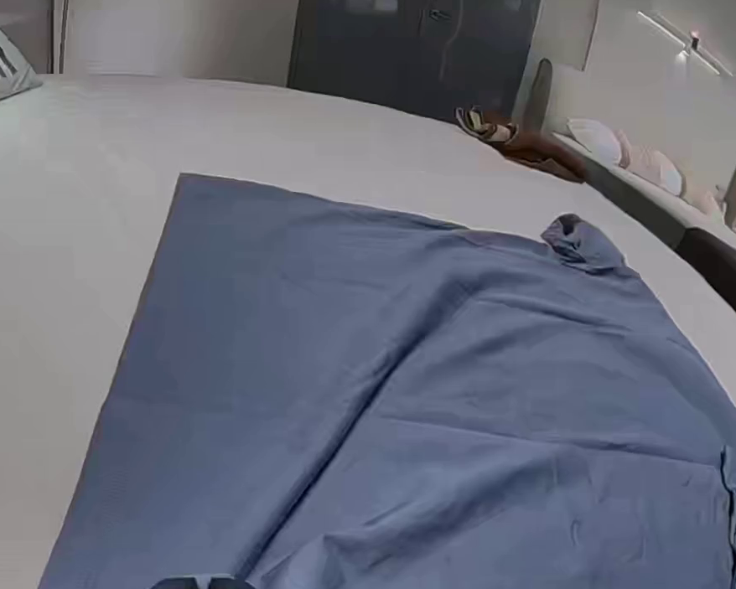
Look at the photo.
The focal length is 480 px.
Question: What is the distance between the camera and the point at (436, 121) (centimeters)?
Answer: 132.3 cm.

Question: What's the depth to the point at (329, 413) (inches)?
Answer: 9.3 in.

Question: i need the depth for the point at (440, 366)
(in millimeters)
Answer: 299 mm.

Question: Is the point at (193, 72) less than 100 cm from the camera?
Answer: Nope.

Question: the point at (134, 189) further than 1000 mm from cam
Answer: Nope.

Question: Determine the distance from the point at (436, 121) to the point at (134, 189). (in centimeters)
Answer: 106.7 cm.

